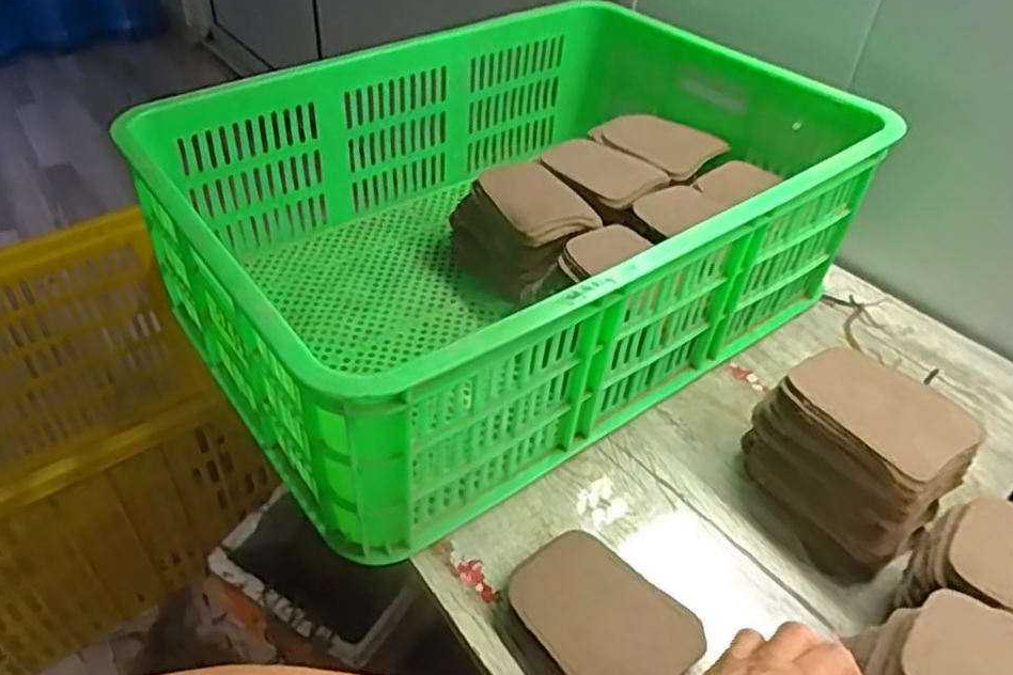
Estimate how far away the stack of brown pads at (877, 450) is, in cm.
56.0
